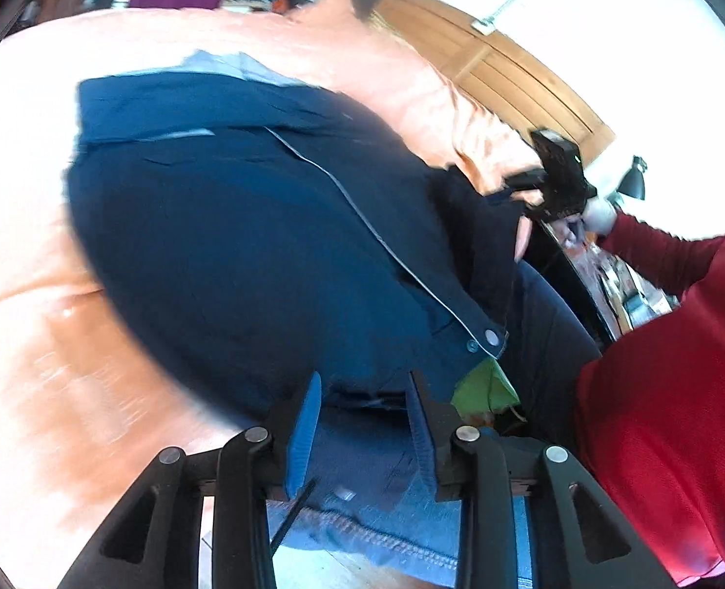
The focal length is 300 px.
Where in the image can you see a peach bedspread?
[51, 343]

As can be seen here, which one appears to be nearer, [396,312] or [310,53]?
[396,312]

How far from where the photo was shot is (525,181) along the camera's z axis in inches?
19.08

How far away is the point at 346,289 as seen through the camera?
8.97 inches

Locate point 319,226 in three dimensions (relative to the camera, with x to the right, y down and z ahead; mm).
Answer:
(-37, -59, 253)

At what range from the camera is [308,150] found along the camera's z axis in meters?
0.34

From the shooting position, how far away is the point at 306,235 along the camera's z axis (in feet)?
0.78

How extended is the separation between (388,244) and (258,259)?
0.439ft

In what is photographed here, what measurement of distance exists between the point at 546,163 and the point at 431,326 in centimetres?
41.2

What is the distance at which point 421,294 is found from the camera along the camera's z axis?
0.27 meters

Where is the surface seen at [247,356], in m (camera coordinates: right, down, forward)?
(-0.066, 0.035, 0.162)

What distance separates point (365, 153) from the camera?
42.4 centimetres

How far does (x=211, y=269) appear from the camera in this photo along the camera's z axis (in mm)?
178

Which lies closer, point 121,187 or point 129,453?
point 129,453

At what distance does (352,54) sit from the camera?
80.9 cm

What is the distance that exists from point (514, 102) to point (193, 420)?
1.53 m

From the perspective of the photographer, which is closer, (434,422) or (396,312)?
(434,422)

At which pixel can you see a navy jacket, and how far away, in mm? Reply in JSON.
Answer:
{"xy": [252, 230], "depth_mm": 212}

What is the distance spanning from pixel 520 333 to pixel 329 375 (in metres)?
0.39
